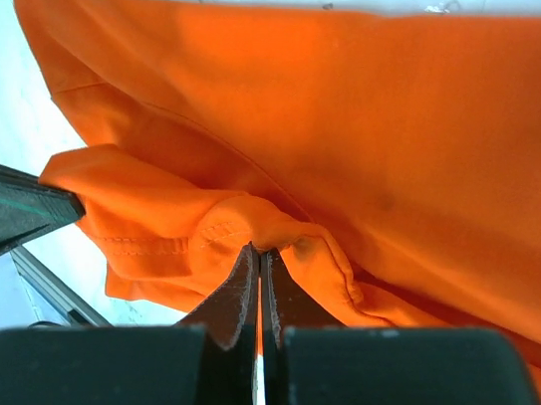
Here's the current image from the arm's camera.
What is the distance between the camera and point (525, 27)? 0.107 m.
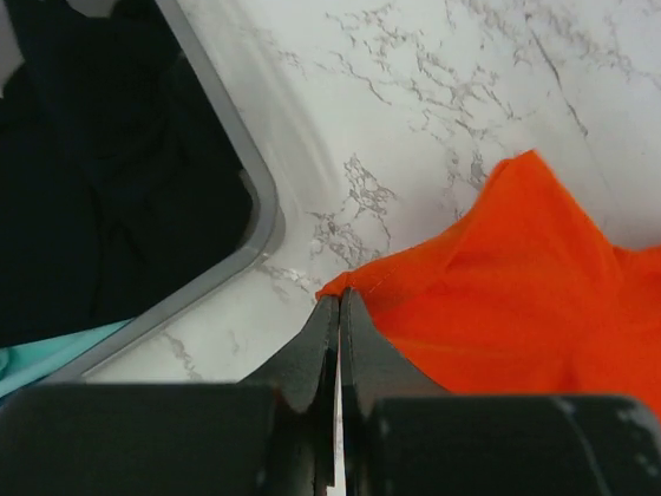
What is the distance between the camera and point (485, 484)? 0.029 m.
